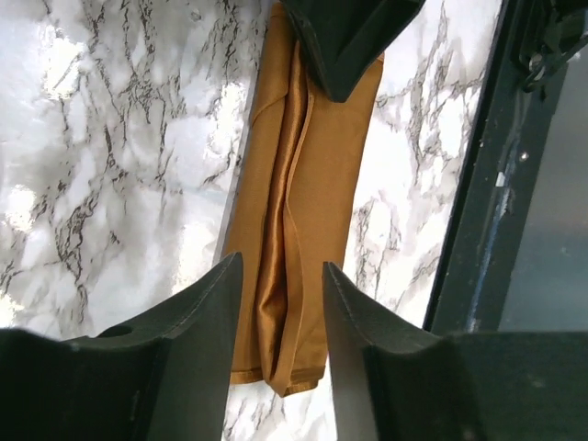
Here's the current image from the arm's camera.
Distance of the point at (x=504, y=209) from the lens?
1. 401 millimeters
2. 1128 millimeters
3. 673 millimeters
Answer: 1
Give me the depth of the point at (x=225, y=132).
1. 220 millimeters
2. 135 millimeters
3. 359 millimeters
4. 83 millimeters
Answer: 1
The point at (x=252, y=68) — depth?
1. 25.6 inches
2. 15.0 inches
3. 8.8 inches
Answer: 3
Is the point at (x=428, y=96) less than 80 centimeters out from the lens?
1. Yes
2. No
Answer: 1
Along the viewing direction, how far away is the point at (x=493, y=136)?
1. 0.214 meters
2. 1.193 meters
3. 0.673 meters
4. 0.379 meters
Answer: 4
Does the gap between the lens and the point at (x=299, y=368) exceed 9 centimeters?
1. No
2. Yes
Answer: 2
